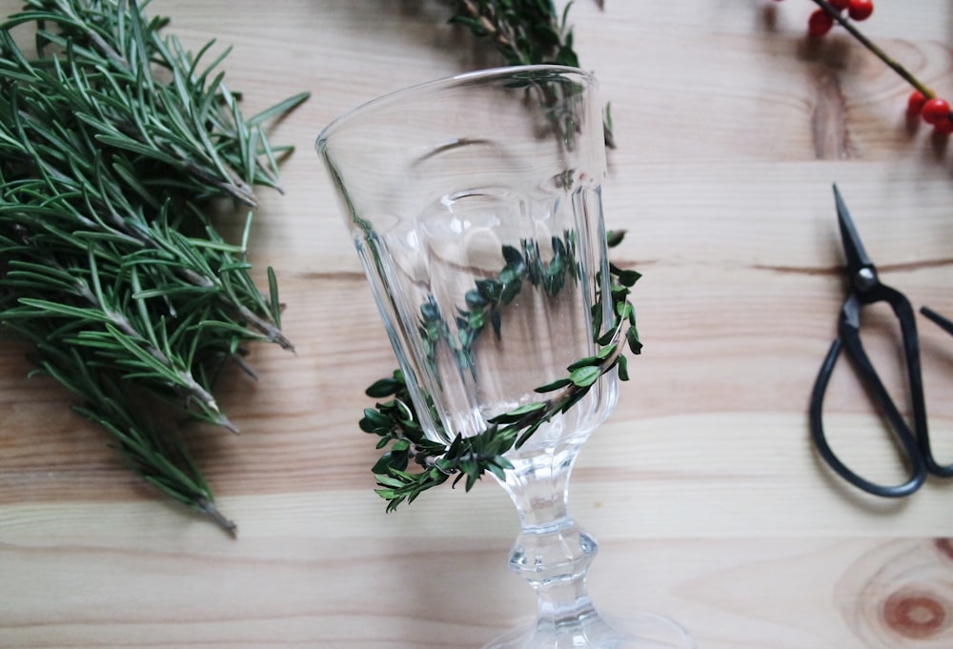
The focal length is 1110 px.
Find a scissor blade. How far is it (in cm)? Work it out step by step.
Pixel: (850, 236)
Edge pixels: (834, 185), (860, 269)
Size in pixels = √((860 - 834)² + (269 - 185)²) = 88 px
Real size ≈ 3.4 cm
Depth = focal length · real size / size in pixels = 1110 · 3.4 / 88 = 42.9 cm
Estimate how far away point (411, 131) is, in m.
0.342
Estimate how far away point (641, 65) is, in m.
0.437
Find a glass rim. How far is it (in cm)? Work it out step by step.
Pixel: (442, 84)
Edge pixels: (318, 133), (591, 72)
Size in pixels = √((591 - 318)² + (133 - 72)²) = 280 px
Real size ≈ 8.5 cm
Depth = focal length · real size / size in pixels = 1110 · 8.5 / 280 = 33.7 cm
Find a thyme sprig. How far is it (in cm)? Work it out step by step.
Pixel: (502, 425)
Edge pixels: (376, 490), (638, 278)
Size in pixels = √((638 - 376)² + (490 - 278)²) = 337 px
Real size ≈ 10.8 cm
Depth = focal length · real size / size in pixels = 1110 · 10.8 / 337 = 35.6 cm
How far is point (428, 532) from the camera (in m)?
0.428
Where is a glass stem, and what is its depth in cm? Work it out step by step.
Pixel: (550, 539)
Edge pixels: (537, 456), (565, 629)
Size in pixels = √((565 - 537)² + (629 - 456)²) = 175 px
Real size ≈ 6.1 cm
Depth = focal length · real size / size in pixels = 1110 · 6.1 / 175 = 38.7 cm
